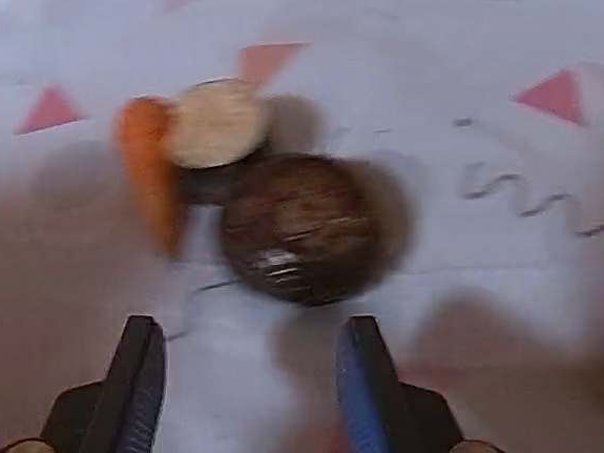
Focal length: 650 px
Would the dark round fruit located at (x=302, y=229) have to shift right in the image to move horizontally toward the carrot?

no

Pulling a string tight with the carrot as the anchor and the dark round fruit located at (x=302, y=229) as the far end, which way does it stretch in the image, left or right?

right

